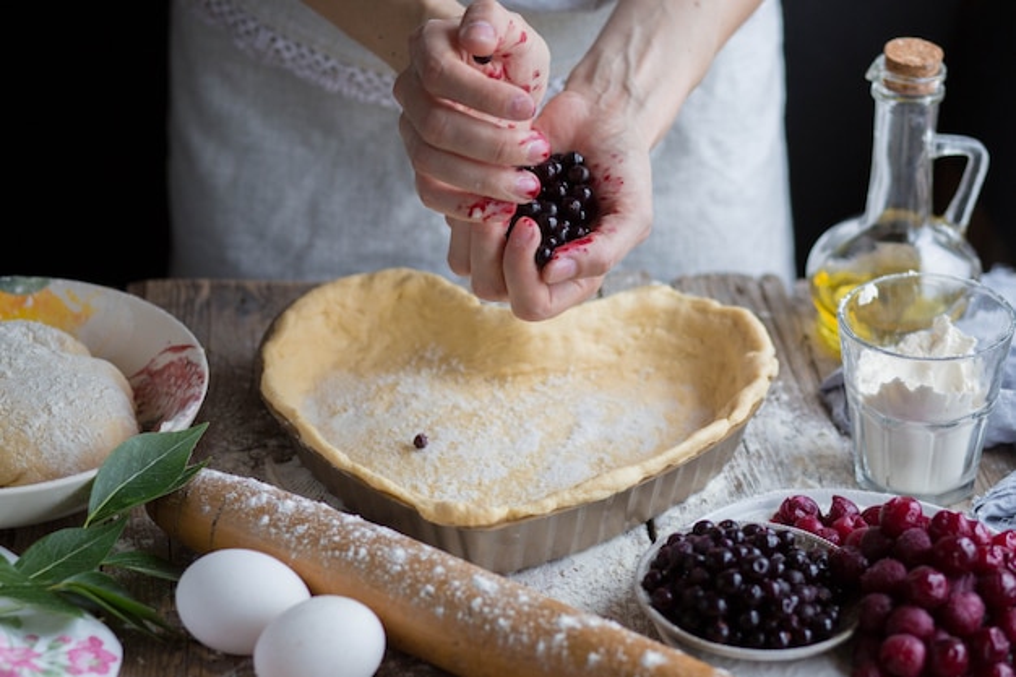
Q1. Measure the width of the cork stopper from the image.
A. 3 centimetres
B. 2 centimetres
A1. A

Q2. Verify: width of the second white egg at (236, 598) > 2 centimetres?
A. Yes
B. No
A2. A

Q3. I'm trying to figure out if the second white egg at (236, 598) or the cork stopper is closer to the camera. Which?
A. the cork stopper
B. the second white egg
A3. B

